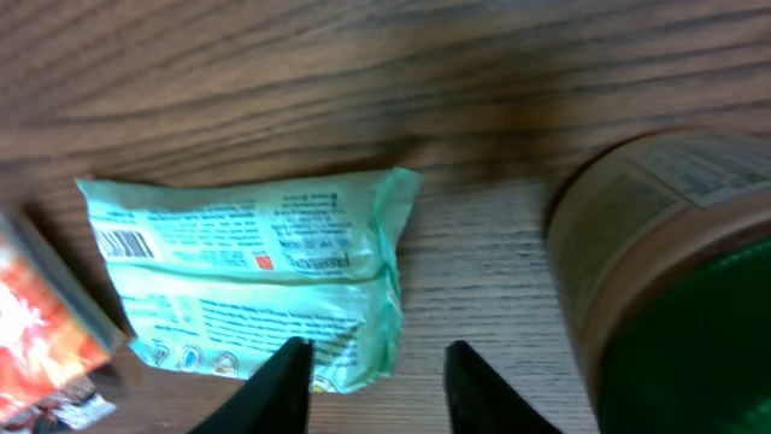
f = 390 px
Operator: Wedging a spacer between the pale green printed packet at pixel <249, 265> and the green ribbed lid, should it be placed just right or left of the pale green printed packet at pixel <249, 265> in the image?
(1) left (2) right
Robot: 2
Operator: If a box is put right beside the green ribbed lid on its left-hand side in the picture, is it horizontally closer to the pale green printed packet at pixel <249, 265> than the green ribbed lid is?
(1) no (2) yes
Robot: 2
